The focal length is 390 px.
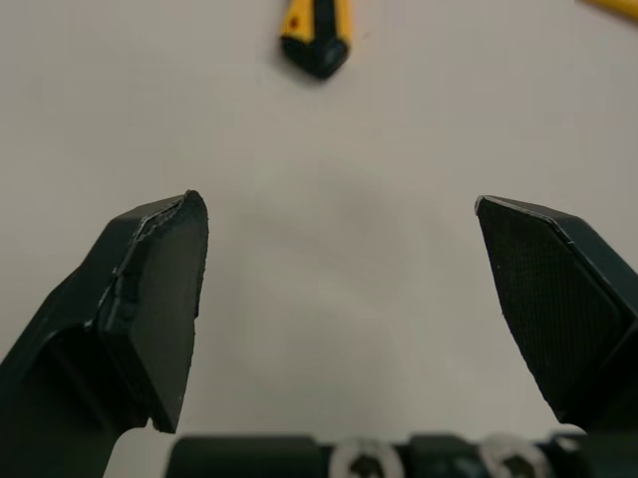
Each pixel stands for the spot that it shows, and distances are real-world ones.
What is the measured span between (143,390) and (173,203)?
0.119 ft

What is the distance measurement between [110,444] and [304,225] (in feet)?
0.254

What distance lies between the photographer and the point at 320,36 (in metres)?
0.182

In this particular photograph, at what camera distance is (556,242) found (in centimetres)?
6.7

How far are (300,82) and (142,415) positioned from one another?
0.152m

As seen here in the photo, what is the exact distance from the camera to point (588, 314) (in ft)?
0.197

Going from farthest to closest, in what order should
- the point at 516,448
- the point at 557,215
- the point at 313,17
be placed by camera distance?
the point at 313,17 → the point at 557,215 → the point at 516,448

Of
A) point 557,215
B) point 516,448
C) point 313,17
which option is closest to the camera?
point 516,448

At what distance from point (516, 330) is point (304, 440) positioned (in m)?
0.054

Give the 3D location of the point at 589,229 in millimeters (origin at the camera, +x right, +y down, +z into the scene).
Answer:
(47, -2, 68)

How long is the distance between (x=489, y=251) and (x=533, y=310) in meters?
0.021

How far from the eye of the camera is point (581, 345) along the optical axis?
6.1 centimetres

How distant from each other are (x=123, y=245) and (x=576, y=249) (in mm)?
74

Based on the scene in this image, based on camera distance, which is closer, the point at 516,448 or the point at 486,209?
the point at 516,448

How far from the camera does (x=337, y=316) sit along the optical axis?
0.099 meters

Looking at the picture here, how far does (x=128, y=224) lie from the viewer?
2.66 inches

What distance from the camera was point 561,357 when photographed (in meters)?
0.066

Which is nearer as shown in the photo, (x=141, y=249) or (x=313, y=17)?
(x=141, y=249)

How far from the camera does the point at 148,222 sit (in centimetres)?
6.8

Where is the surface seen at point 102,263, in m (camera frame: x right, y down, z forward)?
(-0.034, 0.004, 0.061)

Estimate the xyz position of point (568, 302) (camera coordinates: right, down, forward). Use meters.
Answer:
(0.041, 0.011, 0.064)

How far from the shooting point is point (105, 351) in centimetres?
5.4
